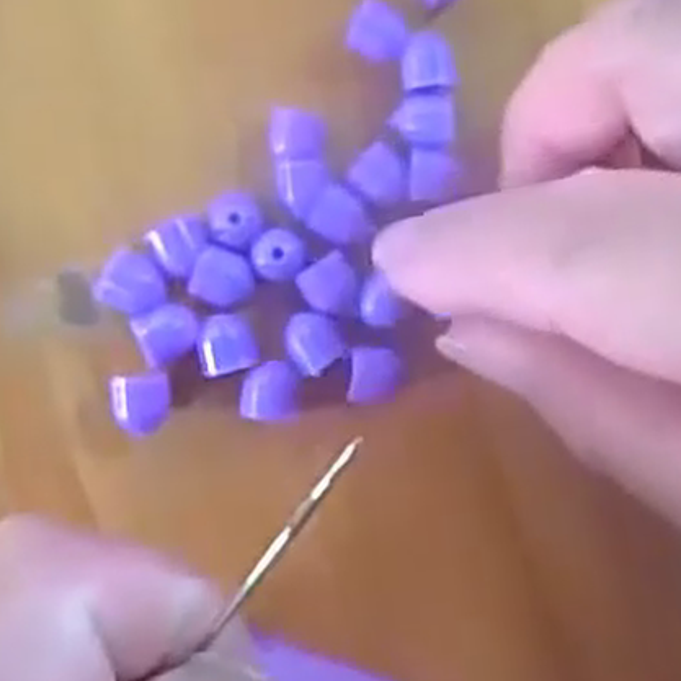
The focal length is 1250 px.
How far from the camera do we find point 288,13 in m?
0.192

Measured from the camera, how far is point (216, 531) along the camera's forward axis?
0.191 metres

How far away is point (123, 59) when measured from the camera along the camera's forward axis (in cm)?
19.1

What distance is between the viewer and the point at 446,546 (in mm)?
195

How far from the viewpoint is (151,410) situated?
18.7cm

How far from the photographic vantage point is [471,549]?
7.70 inches

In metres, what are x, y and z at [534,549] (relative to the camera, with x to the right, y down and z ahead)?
(0.030, 0.032, 0.196)

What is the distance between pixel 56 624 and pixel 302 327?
0.068 meters

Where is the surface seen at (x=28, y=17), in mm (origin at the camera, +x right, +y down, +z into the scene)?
(-47, -49, 188)

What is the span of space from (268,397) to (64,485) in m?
0.033

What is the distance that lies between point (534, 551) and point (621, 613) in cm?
1.7

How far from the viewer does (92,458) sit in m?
0.192

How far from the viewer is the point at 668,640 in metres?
0.200

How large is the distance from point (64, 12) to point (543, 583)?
0.375 feet

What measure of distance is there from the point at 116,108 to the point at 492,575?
9.2cm

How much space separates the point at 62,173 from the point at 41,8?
0.025 meters

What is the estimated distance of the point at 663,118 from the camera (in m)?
0.151

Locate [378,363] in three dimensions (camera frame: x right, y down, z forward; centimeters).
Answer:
(0.6, 0.3, 18.6)
